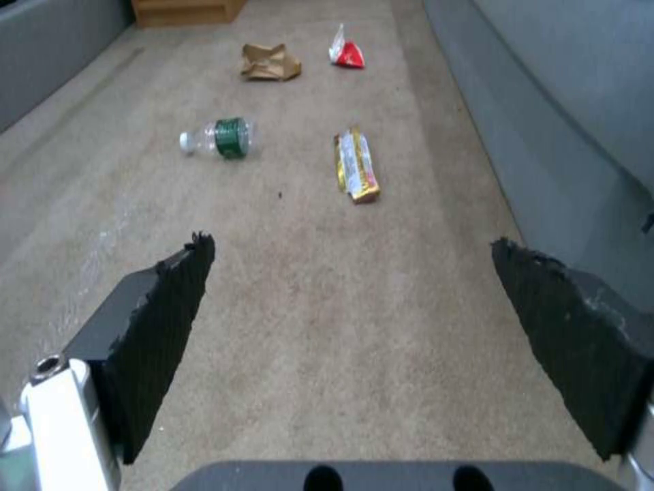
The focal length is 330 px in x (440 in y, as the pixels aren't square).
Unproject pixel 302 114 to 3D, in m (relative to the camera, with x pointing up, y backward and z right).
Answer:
(0.260, -0.864, -0.067)

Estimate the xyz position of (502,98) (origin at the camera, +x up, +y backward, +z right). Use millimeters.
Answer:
(209, -618, 327)

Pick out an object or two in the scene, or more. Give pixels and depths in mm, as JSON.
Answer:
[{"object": "wrapper", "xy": [355, 167], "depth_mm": 662}]

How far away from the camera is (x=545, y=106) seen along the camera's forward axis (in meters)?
0.477

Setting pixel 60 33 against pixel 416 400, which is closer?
pixel 416 400

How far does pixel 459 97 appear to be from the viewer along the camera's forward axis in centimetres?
87.5

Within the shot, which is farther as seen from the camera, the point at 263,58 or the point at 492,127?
the point at 263,58

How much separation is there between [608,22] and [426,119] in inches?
19.19

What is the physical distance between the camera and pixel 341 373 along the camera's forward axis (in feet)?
1.406

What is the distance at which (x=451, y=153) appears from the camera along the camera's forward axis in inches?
28.32

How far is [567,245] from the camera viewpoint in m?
0.436

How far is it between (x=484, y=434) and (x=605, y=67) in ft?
1.041

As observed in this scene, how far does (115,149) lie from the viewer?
31.84 inches

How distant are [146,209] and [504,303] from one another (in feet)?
2.139

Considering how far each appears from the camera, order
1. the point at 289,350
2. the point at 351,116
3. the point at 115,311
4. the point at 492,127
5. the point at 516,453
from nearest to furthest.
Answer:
the point at 115,311
the point at 516,453
the point at 289,350
the point at 492,127
the point at 351,116

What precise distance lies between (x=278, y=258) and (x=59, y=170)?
595 mm

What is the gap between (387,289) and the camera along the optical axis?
1.656 feet

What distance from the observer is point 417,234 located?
57.4 centimetres
